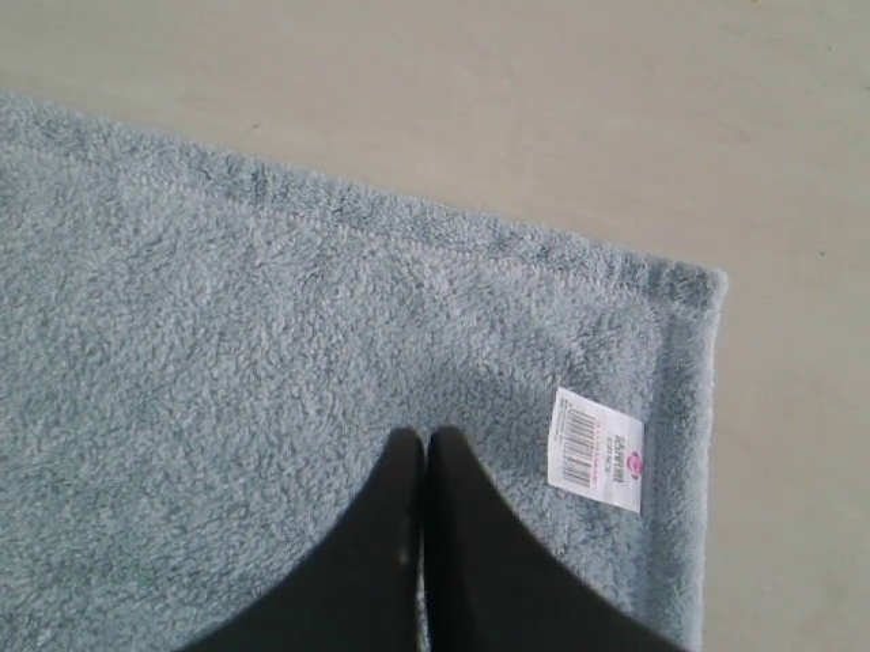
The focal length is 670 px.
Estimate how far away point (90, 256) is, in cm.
22.3
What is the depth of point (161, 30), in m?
0.26
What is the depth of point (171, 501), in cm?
20.2
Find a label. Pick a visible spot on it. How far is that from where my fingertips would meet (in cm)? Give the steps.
Where the fingertips would meet: pixel (428, 475), depth ~ 12.0 cm
Label: pixel (597, 450), depth ~ 21.8 cm
Forward = object depth - fingertip depth = 21.8 - 12.0 = 9.8 cm
Right of the fingertips ~ 5.4 cm
Down from the fingertips ~ 1.8 cm
Distance = sqrt(forward**2 + right**2 + down**2) = sqrt(9.8**2 + 5.4**2 + 1.8**2) = 11.3 cm
